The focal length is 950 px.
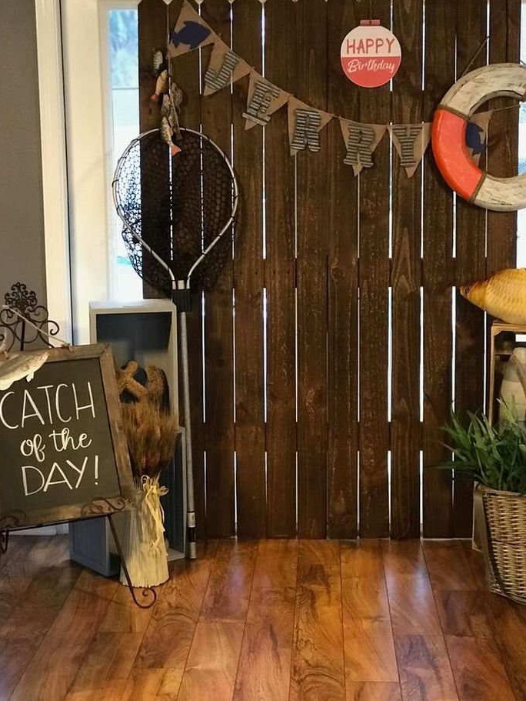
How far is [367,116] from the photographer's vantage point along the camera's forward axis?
10.2ft

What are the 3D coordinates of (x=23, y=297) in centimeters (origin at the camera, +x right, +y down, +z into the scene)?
(-73, -16, 289)

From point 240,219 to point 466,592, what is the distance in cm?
139

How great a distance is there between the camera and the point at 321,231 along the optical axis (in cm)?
317

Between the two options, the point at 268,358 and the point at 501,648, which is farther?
the point at 268,358

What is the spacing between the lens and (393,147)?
3.13m

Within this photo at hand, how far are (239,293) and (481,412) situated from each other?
918 millimetres

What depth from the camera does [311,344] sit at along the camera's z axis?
3225 millimetres

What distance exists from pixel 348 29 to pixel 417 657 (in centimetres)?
194

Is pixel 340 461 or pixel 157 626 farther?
pixel 340 461

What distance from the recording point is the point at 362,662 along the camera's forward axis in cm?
238

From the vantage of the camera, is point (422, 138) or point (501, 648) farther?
point (422, 138)

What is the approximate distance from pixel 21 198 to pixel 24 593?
1.30 metres

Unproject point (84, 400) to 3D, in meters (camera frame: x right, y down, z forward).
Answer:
(-0.51, 0.14, 2.71)

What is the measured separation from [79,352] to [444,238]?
1.27 metres

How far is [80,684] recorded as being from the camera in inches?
89.9

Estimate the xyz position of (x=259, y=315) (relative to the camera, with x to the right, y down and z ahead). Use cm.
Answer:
(-1, -12, 321)

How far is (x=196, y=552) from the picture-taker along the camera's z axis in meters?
3.15

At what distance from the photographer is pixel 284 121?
313 centimetres

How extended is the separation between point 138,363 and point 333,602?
3.31 feet

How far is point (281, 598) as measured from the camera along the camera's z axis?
9.10ft
